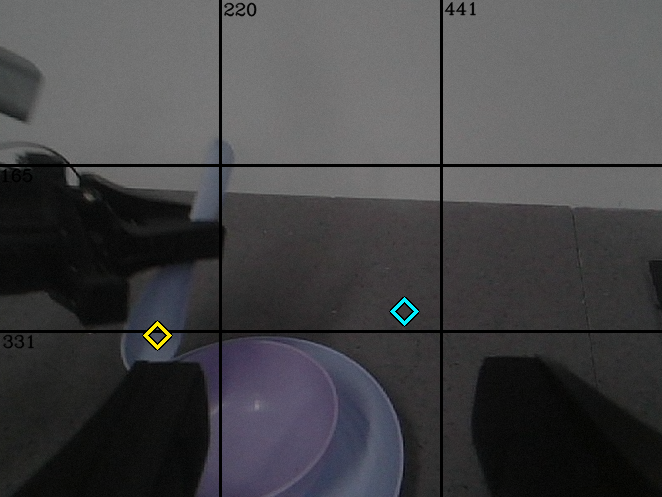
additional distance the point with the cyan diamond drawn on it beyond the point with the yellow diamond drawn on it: 17 centimeters
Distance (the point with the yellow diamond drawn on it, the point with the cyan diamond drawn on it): 25 centimeters
